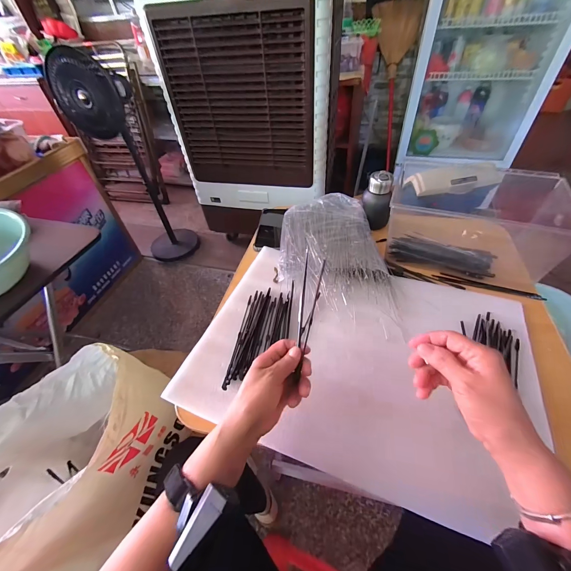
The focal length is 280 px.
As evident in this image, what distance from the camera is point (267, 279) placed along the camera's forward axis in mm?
574

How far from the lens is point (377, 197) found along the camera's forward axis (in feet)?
2.10

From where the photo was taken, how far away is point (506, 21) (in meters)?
1.26

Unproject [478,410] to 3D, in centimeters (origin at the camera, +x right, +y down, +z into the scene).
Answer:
(18.2, 11.9, 26.3)

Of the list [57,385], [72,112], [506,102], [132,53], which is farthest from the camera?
[132,53]

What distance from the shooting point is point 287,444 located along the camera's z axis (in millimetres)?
370

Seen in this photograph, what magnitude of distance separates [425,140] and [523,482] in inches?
68.39

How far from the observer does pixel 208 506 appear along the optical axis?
0.26m

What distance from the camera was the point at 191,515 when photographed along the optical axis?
0.27 m

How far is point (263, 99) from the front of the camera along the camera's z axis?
1085 mm

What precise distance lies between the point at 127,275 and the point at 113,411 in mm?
1390

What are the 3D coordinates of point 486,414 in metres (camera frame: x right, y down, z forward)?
(0.186, 0.120, 0.257)

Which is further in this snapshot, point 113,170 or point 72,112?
point 113,170

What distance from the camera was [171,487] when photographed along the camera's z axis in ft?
0.97

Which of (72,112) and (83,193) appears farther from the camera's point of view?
(83,193)

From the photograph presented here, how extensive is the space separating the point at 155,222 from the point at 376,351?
6.932ft

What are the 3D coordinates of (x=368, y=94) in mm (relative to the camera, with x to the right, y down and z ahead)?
(571, -1307, 1902)

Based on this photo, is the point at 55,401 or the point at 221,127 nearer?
the point at 55,401

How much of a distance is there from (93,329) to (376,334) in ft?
4.79

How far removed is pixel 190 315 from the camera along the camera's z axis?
1.49m

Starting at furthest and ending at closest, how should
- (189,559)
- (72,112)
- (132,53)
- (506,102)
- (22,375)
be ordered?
(132,53) > (506,102) > (22,375) > (72,112) > (189,559)

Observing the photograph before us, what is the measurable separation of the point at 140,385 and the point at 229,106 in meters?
1.08

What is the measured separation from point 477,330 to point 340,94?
149.0cm
